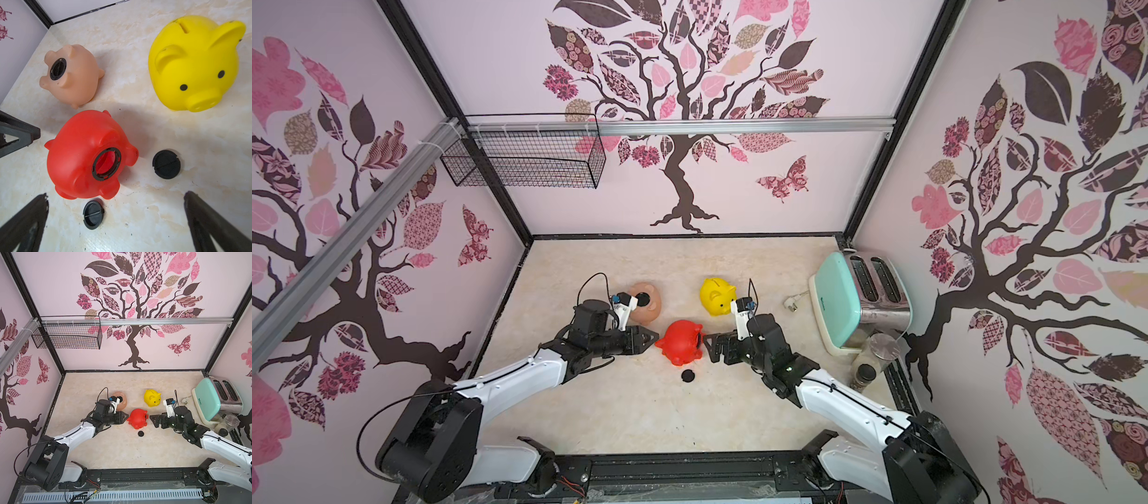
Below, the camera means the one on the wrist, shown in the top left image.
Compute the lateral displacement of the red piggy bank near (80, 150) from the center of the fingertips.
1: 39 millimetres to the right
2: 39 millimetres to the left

2

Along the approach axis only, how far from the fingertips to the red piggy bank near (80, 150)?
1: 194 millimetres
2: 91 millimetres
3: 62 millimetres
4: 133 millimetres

3

